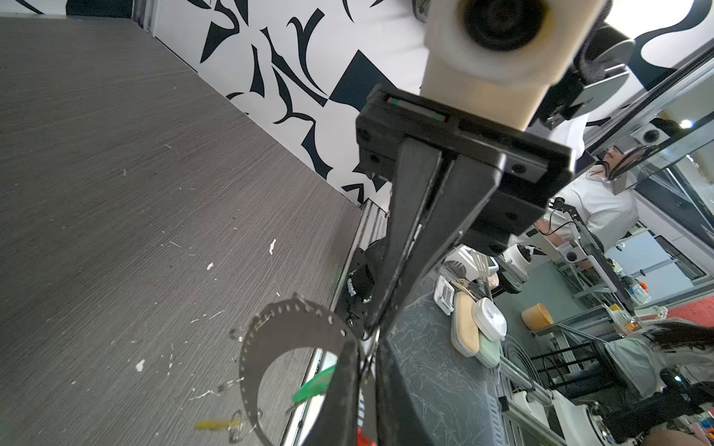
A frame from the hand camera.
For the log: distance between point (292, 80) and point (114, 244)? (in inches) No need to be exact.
I'd say 20 in.
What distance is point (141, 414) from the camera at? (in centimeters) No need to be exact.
Approximately 26 cm.
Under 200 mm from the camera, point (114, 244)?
No.
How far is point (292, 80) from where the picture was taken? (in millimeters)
That's 659 mm.
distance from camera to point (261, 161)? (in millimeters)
Point (261, 161) sits about 596 mm away.
